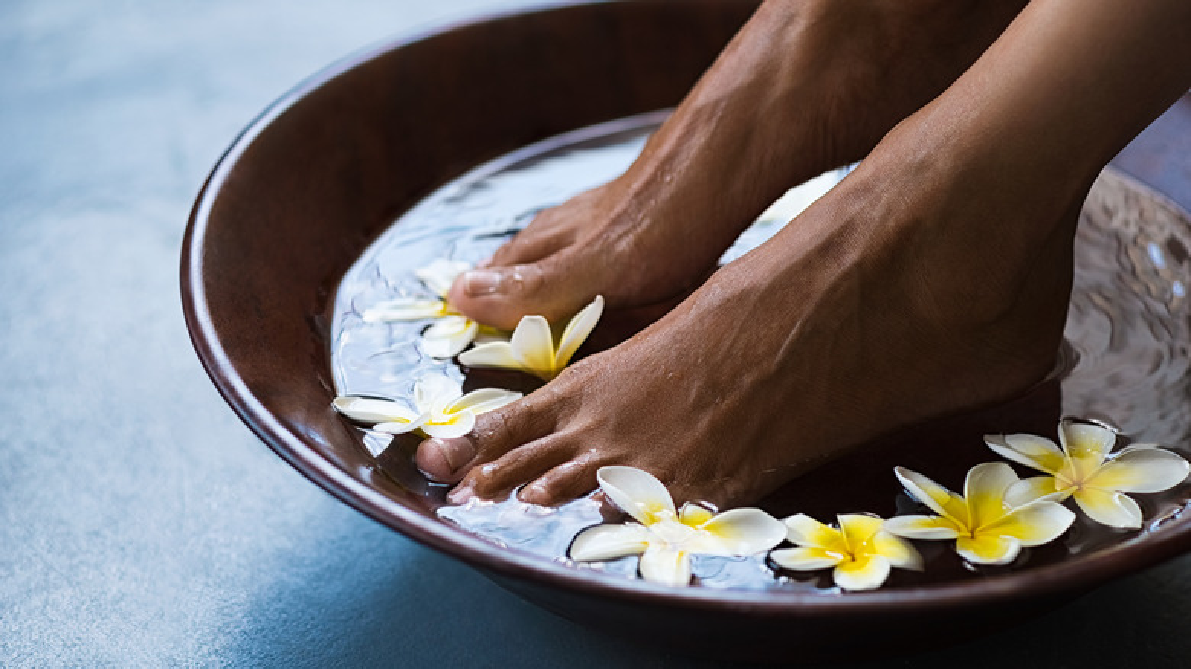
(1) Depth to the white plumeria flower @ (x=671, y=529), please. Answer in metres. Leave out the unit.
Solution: 0.634
